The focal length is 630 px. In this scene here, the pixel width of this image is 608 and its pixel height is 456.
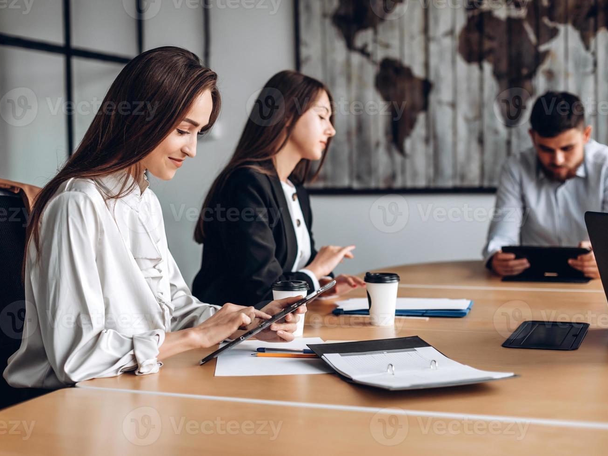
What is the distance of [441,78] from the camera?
3543mm

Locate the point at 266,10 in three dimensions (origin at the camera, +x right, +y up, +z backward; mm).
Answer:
(-226, 1321, -3850)

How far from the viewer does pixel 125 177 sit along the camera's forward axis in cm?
133

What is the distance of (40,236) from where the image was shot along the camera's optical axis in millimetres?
1173

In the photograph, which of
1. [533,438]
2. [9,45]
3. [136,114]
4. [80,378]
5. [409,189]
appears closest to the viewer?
[533,438]

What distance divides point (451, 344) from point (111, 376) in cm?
67

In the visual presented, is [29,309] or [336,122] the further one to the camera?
[336,122]

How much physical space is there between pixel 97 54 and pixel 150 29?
1.91 feet

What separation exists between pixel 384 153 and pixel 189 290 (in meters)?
2.25

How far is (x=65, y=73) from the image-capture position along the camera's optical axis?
3423 mm

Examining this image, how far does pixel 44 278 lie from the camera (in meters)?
1.14

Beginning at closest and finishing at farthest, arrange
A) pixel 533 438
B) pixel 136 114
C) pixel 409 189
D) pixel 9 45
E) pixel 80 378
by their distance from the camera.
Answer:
1. pixel 533 438
2. pixel 80 378
3. pixel 136 114
4. pixel 9 45
5. pixel 409 189

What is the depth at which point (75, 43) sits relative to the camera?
3488mm

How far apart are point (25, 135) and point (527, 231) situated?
2491mm

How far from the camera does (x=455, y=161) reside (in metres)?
3.55

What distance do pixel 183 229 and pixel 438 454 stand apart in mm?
3524

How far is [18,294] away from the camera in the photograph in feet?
4.69

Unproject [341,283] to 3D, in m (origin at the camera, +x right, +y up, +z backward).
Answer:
(0.11, -0.16, -1.88)

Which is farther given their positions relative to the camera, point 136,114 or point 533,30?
point 533,30

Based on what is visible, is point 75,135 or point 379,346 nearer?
point 379,346

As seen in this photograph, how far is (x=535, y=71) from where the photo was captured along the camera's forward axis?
340 centimetres

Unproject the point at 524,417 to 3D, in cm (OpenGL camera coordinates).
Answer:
(31, -26, -89)

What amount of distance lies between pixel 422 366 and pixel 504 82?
8.95 feet
